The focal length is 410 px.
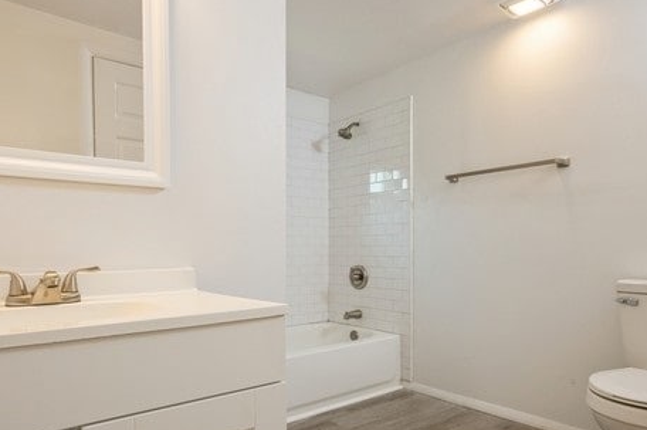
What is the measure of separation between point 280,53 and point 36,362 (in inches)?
52.0

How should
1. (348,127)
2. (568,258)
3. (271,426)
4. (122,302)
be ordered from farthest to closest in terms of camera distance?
(348,127) > (568,258) > (122,302) > (271,426)

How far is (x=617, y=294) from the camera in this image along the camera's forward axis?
1886 mm

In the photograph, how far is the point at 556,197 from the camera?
222 centimetres

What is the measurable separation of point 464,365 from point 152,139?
2.20 meters

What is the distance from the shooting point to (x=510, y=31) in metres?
2.46

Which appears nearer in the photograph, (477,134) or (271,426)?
(271,426)

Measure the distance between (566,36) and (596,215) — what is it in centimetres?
92

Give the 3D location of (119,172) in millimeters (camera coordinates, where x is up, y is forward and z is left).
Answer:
(127, 1217, 622)

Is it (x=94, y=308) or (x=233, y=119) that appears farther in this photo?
(x=233, y=119)

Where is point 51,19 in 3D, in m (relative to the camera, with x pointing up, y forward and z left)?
(0.56, 1.17, 0.78)

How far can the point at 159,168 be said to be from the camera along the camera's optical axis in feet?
4.20

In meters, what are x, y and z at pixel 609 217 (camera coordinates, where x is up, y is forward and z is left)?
(-0.02, 2.04, -1.34)

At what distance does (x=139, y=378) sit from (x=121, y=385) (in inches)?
1.3

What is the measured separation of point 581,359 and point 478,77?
1.65 meters

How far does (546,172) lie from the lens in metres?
2.27

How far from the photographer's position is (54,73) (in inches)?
45.8

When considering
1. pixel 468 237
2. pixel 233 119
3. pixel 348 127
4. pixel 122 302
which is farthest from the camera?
pixel 348 127

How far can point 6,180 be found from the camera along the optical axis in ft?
3.43

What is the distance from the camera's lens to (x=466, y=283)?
8.36 feet

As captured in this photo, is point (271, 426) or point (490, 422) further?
point (490, 422)

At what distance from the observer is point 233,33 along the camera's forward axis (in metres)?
1.48

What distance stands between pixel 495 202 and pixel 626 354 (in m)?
0.97
